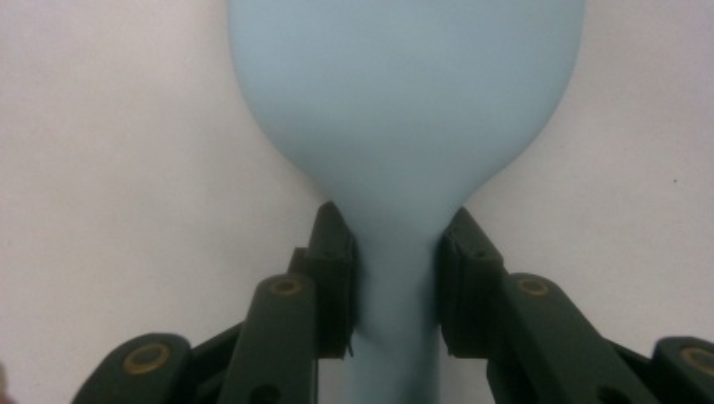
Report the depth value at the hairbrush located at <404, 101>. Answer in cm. About 7.3 centimetres
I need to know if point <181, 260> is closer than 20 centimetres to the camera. Yes
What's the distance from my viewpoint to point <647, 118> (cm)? About 10.5 centimetres
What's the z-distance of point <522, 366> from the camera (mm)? About 61 millimetres
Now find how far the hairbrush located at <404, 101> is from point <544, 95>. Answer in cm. About 3.1 centimetres
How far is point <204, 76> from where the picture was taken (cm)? About 11.0 centimetres
